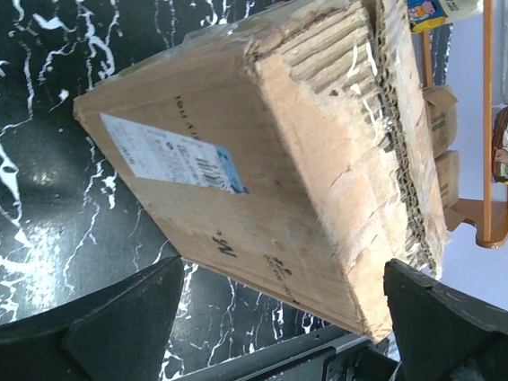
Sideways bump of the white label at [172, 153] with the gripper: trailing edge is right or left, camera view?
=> right
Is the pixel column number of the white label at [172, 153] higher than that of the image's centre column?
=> no
